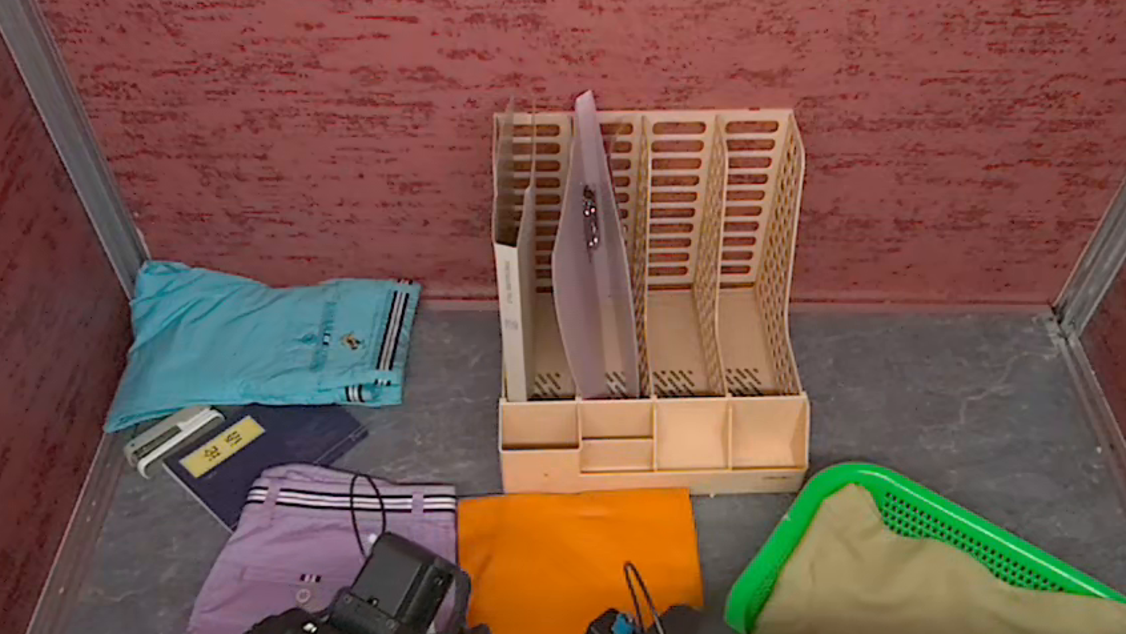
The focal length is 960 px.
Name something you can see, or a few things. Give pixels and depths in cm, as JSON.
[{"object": "dark blue book", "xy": [221, 473], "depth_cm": 105.0}, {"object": "lilac paper folder", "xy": [596, 317], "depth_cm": 120.1}, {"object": "cardboard sheet in organizer", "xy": [513, 261], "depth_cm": 86.4}, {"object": "folded teal shirt", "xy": [201, 340], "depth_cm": 115.5}]
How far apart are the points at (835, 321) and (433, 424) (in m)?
0.525
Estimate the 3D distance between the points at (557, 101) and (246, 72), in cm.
32.6
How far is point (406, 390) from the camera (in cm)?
113.6
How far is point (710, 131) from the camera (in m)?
1.060
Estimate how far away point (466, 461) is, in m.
1.085
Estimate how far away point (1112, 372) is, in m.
1.212
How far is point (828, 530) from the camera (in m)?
0.931
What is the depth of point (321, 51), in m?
0.987
